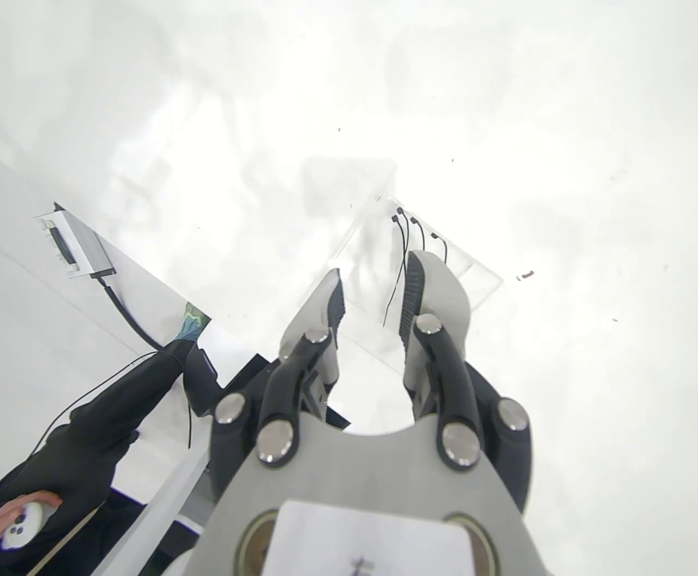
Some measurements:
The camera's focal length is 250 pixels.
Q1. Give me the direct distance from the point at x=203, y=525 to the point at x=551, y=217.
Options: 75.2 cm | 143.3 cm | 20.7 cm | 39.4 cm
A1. 75.2 cm

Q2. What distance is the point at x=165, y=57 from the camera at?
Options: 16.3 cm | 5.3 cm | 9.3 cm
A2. 16.3 cm

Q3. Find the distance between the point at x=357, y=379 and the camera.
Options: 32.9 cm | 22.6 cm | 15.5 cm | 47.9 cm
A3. 22.6 cm

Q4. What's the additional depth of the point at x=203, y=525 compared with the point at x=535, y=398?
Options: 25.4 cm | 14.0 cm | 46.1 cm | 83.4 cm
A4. 25.4 cm

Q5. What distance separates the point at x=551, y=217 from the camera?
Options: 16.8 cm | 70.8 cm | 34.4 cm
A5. 16.8 cm

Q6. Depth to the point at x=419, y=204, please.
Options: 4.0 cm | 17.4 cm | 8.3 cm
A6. 17.4 cm

